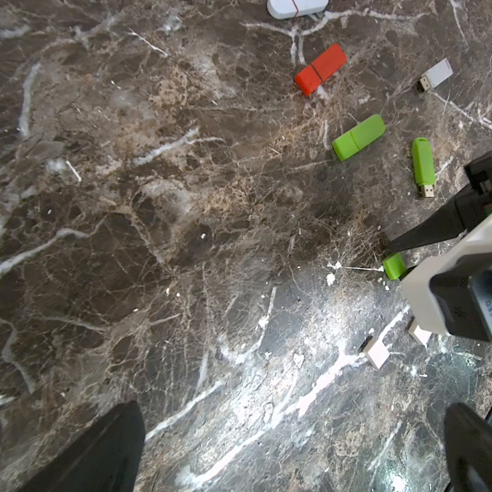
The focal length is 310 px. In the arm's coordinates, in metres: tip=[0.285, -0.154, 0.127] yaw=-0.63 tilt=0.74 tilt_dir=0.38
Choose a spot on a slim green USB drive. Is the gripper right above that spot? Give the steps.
Slim green USB drive: at (424, 164)
Going straight down, the gripper lands at: (212, 352)
Offset right in the picture ≈ 0.197 m
Offset up in the picture ≈ 0.150 m
Picture right, in the arm's axes = (cos(yaw), sin(yaw)) = (cos(-0.63), sin(-0.63)) = (0.808, -0.589)
Picture up, in the arm's axes = (-sin(yaw), cos(yaw)) = (0.589, 0.808)
Move = offset right × picture right + offset up × picture up = 0.197 × (0.808, -0.589) + 0.150 × (0.589, 0.808) = (0.248, 0.005) m
Target = tip + move = (0.285, -0.154) + (0.248, 0.005) = (0.533, -0.149) m
Length of the move = √(0.248² + 0.005²) = 0.248 m
Lined up (within 0.02 m)? 0.248 ≥ 0.02, so no
